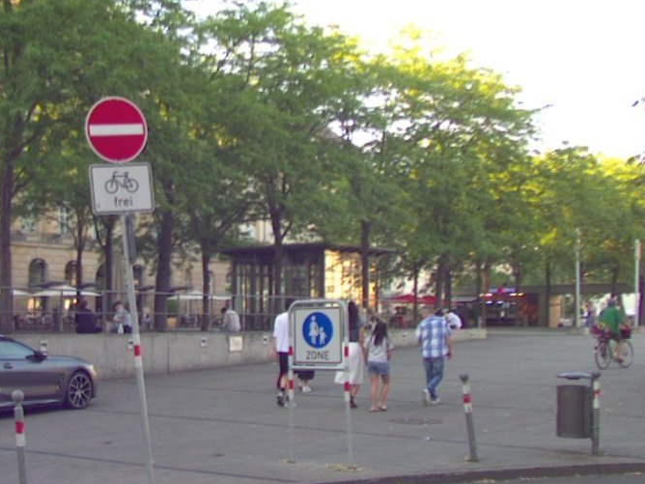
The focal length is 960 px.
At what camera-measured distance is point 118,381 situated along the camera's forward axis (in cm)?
2219

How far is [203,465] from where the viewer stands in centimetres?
1029

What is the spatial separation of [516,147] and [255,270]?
16.1 m

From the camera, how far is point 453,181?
42110 millimetres

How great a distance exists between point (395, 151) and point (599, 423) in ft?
85.2

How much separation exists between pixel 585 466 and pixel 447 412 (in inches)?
223

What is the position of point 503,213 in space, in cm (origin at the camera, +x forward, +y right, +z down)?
(4633, 764, -109)

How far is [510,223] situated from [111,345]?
2665 cm

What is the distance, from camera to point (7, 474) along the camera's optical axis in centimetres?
952

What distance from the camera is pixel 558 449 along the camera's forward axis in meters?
12.4

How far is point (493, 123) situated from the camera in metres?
43.8

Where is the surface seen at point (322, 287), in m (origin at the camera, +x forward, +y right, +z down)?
(52.70, -0.12, 2.37)

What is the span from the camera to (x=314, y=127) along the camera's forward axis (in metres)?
32.7

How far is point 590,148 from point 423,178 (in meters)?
11.8

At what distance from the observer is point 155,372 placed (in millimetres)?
23382

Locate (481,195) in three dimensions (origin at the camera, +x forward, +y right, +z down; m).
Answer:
(45.94, 6.65, -1.88)

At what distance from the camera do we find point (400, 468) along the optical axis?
1048 centimetres

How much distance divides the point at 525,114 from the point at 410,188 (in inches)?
496
